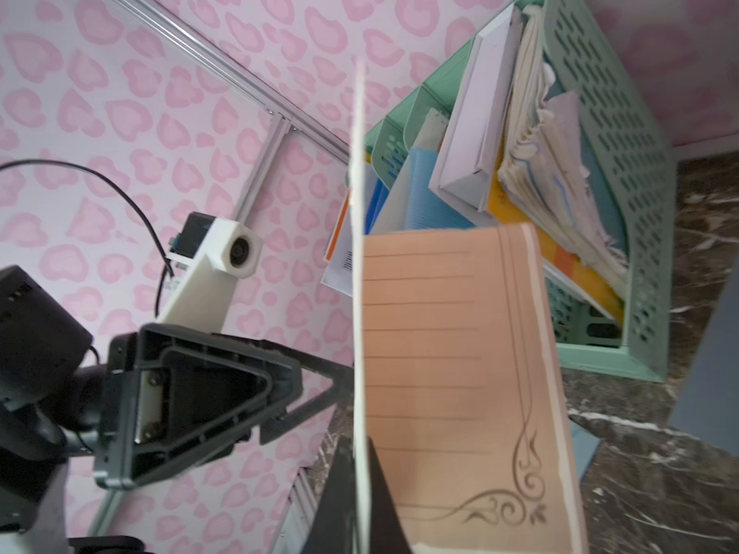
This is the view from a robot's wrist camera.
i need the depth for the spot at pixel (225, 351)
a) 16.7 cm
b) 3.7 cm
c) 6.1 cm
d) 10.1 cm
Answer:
a
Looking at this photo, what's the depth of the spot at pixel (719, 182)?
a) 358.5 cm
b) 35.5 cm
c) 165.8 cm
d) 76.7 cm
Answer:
b
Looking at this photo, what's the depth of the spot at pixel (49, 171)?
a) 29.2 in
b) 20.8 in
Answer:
b
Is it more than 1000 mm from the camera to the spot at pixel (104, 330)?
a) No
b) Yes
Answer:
a
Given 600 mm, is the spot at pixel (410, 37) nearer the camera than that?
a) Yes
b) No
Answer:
a
